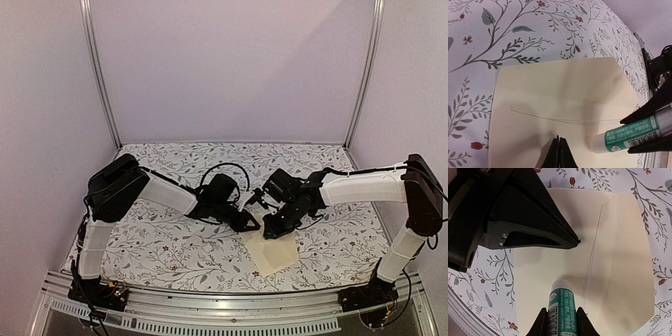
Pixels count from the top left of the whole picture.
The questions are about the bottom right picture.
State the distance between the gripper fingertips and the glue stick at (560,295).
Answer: It's 16 millimeters.
